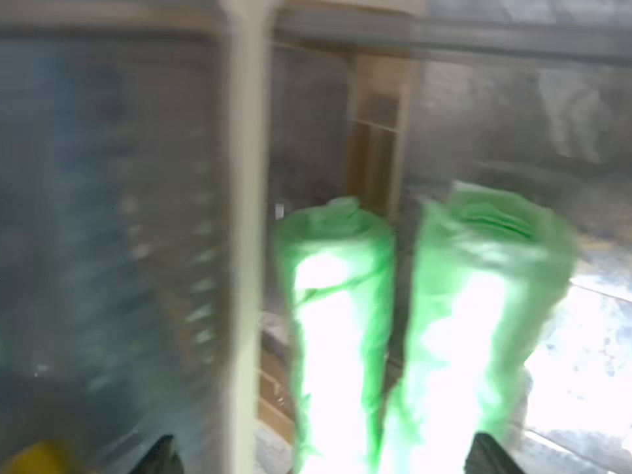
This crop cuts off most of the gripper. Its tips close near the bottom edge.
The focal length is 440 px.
[request] Give the two-axis move, ignoring depth, that centers the gripper on the bright green roll at (331, 242).
[reply] 0.0 in to the right, 0.9 in up.
[request] Distance the end effector must still advance to draw level with the bright green roll at (331, 242)?
[reply] 2.0 in.
